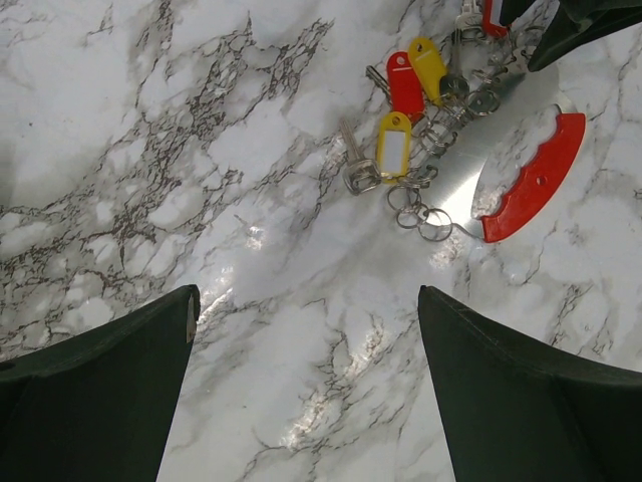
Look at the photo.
**Work out how far the keys seen at (357, 173) is from pixel (303, 192).**
approximately 4.0 cm

**Need depth of the keys seen at (357, 173) from the camera.**
approximately 27.5 cm

**Depth of pixel (295, 422) from the viewer?**
approximately 27.4 cm

**Report the point-to-point distance between pixel (295, 422) and pixel (500, 206).**
approximately 21.2 cm

**i need the depth for pixel (68, 202)**
approximately 25.9 cm

